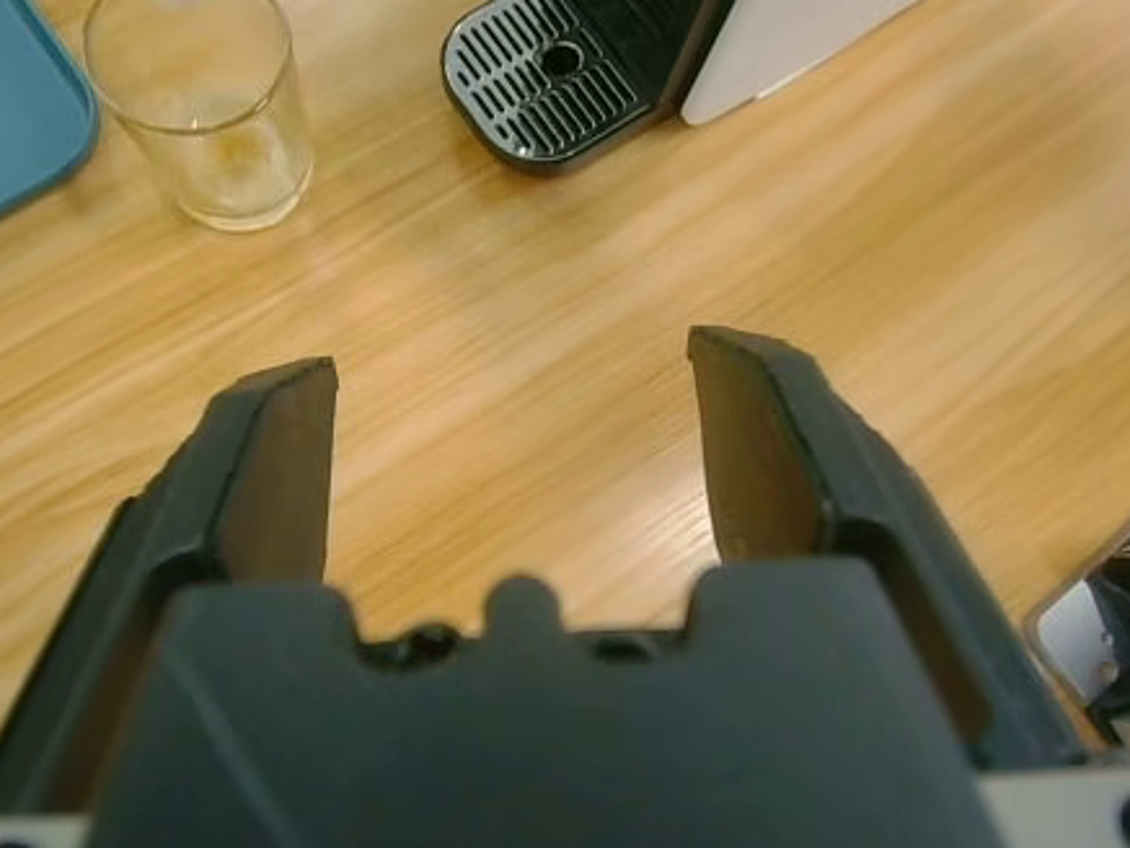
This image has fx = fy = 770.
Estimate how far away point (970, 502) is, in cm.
34.8
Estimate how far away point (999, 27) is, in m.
0.407
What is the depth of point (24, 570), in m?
0.305
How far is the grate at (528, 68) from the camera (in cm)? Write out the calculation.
True span ~ 8.3 cm
Endpoints: (484, 7), (586, 150)
Span in pixels = sqrt((586 - 484)**2 + (150 - 7)**2) = 176 px
Depth = focal length * true span / span in pixels = 770 * 8.3 / 176 = 36.3 cm
